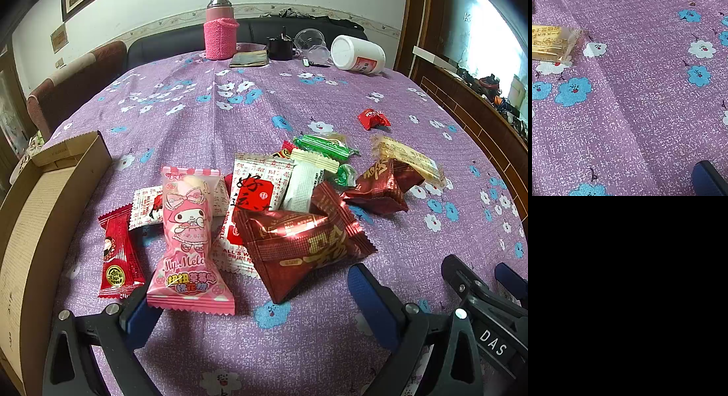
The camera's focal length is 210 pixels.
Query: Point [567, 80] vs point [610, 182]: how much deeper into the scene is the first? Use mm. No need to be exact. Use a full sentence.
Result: From the viewpoint, point [567, 80] is farther than point [610, 182] by approximately 40 millimeters.
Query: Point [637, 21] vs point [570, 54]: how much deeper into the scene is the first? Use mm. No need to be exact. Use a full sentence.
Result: From the viewpoint, point [637, 21] is farther than point [570, 54] by approximately 33 millimeters.
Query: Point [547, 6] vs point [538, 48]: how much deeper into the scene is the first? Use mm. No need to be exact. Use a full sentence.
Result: From the viewpoint, point [547, 6] is farther than point [538, 48] by approximately 55 millimeters.
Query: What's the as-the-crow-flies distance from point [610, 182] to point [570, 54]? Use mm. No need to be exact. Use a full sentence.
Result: The segment joining point [610, 182] and point [570, 54] has a length of 105 millimeters.
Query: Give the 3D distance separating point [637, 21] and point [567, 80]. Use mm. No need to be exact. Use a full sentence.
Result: Between point [637, 21] and point [567, 80], the distance is 95 millimeters.
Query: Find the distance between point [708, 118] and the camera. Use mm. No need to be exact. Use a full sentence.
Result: Point [708, 118] sits 137 millimeters from the camera.
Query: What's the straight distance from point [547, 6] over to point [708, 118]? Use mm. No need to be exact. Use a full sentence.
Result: The vector from point [547, 6] to point [708, 118] has a length of 199 millimeters.
